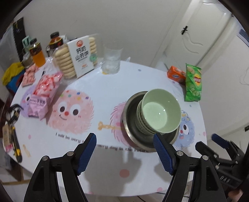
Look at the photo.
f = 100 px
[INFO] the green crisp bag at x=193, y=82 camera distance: 34.8cm
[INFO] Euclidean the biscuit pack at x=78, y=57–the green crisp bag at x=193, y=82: 48.6cm
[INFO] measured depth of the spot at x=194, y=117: 36.7cm
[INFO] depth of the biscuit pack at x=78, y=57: 26.6cm
